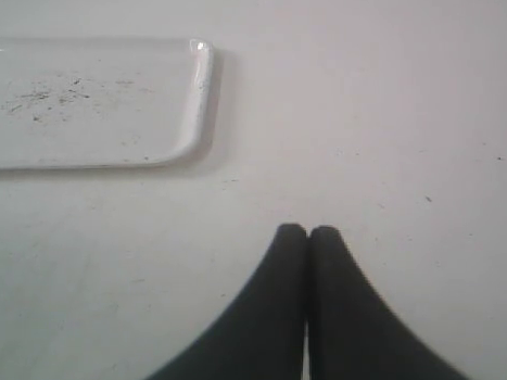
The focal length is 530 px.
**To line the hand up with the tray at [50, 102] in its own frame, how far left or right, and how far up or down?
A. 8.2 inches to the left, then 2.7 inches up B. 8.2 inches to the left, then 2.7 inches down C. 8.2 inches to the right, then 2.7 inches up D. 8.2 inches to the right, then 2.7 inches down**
B

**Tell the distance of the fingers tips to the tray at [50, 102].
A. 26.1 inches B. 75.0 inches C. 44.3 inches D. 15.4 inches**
D

